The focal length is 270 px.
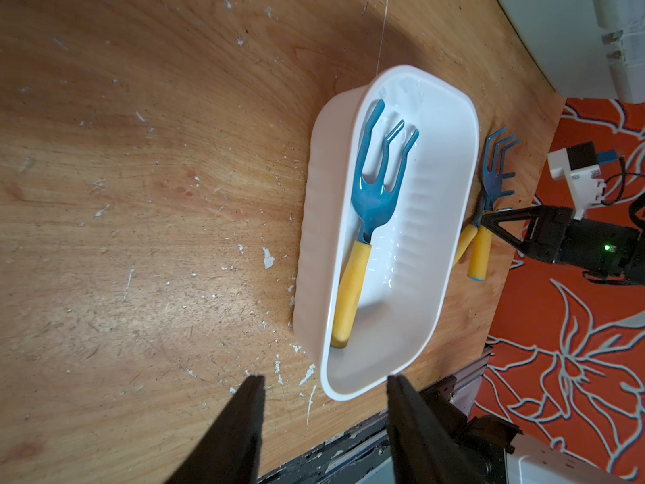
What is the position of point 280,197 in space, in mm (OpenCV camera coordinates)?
(-33, -34, 215)

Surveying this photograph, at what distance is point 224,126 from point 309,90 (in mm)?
72

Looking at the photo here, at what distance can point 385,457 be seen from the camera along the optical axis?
0.48 m

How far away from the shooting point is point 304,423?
12.39 inches

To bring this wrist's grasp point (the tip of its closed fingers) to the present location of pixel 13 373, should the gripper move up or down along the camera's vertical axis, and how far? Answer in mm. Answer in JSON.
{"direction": "down", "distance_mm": 18}

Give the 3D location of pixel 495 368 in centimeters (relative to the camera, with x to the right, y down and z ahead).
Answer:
(45.2, 31.0, 71.8)

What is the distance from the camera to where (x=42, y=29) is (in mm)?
119

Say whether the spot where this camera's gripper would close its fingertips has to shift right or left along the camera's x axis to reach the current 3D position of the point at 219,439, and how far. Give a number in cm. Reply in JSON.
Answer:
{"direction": "left", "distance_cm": 2.5}

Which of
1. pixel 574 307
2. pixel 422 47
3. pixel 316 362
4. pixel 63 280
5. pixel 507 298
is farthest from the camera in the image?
pixel 507 298

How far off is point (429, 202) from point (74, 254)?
0.29m

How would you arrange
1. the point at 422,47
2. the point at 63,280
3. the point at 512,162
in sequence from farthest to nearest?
1. the point at 512,162
2. the point at 422,47
3. the point at 63,280

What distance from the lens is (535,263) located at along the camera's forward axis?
65.4cm

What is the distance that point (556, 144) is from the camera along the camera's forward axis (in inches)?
25.03

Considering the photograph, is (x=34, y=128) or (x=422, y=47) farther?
(x=422, y=47)

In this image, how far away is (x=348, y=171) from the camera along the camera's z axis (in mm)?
163

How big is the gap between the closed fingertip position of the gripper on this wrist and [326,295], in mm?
94

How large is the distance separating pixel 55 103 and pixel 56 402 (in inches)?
6.22

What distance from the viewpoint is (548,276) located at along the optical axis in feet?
2.08

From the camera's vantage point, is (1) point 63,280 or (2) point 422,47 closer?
(1) point 63,280

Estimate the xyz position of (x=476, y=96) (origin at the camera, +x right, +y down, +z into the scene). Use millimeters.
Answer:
(200, -177, 347)

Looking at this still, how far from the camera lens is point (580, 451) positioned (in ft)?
1.95

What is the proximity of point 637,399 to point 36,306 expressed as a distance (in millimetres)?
899

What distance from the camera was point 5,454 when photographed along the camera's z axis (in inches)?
6.13

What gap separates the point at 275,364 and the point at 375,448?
11.85 inches

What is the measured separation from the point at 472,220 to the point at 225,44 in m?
0.41

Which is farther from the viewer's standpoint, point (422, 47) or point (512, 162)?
point (512, 162)

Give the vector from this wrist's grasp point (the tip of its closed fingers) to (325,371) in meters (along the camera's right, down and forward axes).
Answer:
(0.002, 0.041, 0.106)
